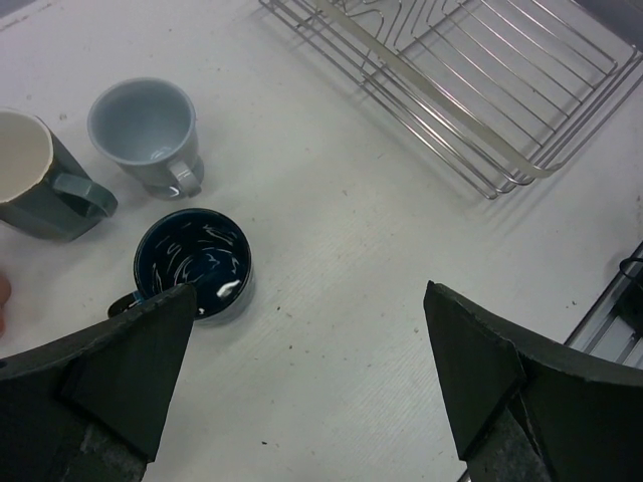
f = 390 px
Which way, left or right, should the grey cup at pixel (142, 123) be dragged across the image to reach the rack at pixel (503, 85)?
right
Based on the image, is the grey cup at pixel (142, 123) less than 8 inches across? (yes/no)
yes
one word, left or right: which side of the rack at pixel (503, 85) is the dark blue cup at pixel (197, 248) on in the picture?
left
